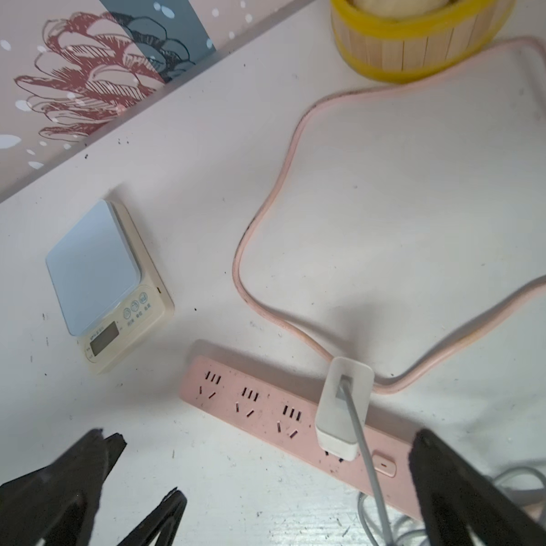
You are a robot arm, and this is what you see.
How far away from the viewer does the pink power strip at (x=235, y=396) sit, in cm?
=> 30.0 cm.
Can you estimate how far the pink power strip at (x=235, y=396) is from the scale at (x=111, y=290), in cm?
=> 19.2 cm.
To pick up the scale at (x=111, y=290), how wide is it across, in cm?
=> 13.6 cm.
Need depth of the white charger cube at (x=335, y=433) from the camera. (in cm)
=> 20.7 cm.
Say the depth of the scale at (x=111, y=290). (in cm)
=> 36.7 cm.
